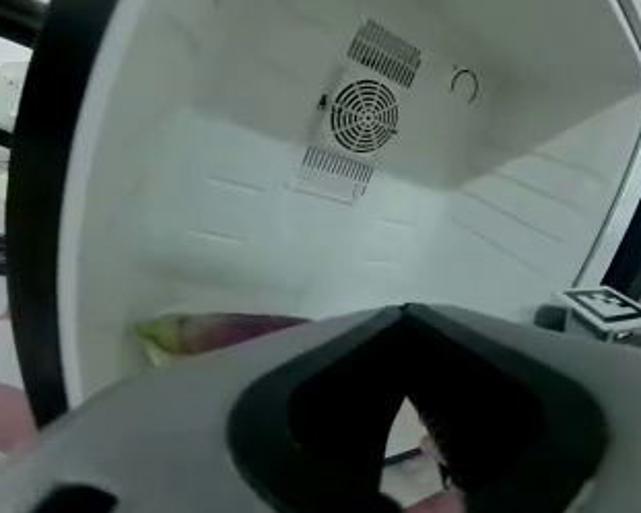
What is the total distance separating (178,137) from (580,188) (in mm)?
421

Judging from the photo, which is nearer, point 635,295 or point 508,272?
point 635,295

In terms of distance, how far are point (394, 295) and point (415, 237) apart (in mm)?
99

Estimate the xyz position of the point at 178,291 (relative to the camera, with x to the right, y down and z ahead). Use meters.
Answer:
(-0.162, 0.044, 0.367)

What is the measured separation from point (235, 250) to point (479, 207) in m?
0.316

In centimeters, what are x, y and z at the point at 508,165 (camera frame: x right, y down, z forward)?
(24.1, -10.8, 34.2)

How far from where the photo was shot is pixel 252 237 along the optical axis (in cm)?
37.1

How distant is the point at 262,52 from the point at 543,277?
0.385 metres

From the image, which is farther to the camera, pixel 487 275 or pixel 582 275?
pixel 487 275

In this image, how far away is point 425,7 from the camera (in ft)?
0.785

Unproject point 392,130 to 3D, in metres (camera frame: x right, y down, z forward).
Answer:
(0.085, -0.151, 0.349)

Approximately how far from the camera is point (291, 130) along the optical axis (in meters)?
0.317

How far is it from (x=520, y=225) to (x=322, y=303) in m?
0.280

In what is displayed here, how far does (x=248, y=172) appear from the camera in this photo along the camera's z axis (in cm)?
32.8

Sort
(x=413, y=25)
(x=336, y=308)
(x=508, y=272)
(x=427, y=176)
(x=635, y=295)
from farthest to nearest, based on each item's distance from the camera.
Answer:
(x=336, y=308), (x=427, y=176), (x=508, y=272), (x=413, y=25), (x=635, y=295)

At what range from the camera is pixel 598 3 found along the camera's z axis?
0.116 metres

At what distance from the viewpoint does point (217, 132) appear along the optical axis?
0.294 meters

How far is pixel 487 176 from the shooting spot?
0.372m

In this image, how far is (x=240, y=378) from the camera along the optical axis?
0.262ft

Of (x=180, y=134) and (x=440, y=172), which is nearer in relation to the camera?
(x=180, y=134)

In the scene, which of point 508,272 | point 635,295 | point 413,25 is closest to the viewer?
point 635,295

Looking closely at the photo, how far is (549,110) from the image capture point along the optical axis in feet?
0.922

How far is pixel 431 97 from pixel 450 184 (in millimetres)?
134
